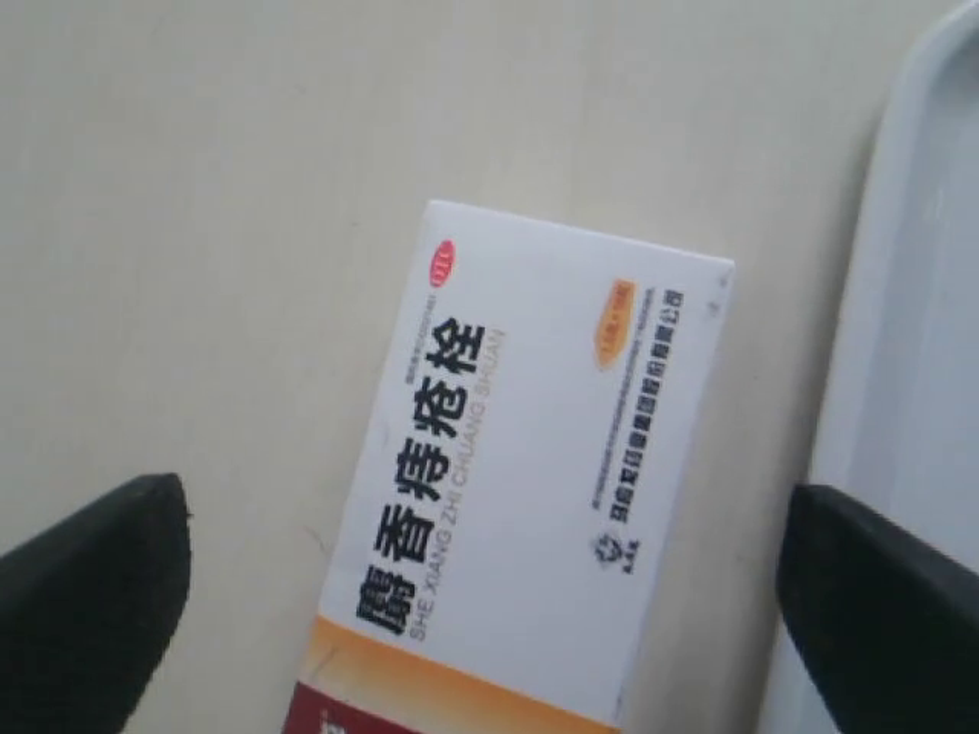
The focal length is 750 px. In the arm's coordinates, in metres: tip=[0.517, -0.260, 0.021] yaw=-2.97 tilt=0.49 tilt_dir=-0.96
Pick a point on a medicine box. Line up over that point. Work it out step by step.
Medicine box: pixel (520, 506)
Where the gripper would land: (508, 523)
Error right in the picture ≈ 0.002 m
Error up in the picture ≈ 0.003 m
Picture right, in the arm's axes = (cos(yaw), sin(yaw)) = (cos(-2.97), sin(-2.97)) = (-0.985, -0.171)
Picture up, in the arm's axes = (-sin(yaw), cos(yaw)) = (0.171, -0.985)
Move = error right * picture right + error up * picture up = 0.002 * (-0.985, -0.171) + 0.003 * (0.171, -0.985) = (-0.001, -0.003) m
Goal = tip + move = (0.517, -0.260) + (-0.001, -0.003) = (0.516, -0.263) m
Distance to move = sqrt((-0.001)^2 + (-0.003)^2) = 0.003 m
Lined up already (within 0.02 m)? 0.003 < 0.02, so yes
